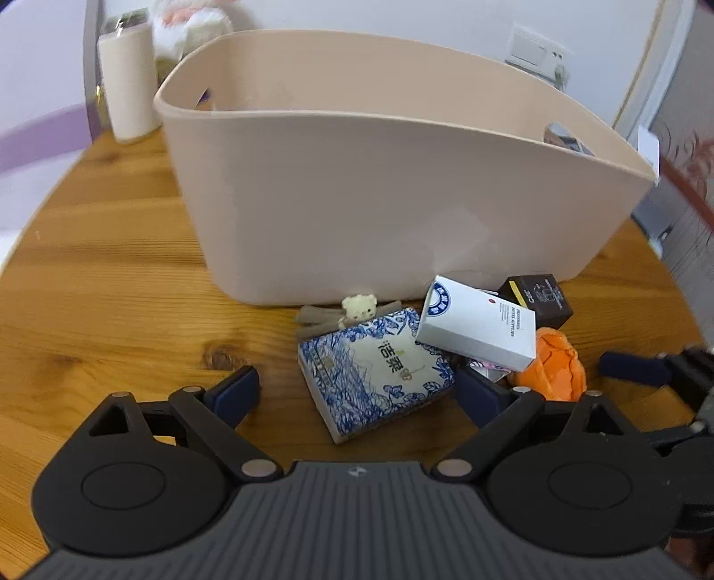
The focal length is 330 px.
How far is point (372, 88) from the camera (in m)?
0.257
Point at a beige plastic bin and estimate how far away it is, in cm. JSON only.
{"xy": [401, 191], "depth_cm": 11.7}
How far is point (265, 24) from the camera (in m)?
0.422
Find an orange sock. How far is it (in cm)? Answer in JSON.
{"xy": [554, 365], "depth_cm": 15.2}
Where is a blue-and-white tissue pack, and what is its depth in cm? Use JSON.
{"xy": [379, 370], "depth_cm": 14.6}
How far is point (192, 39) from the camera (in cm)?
31.2
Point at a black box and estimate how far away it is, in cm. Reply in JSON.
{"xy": [540, 301], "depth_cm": 17.5}
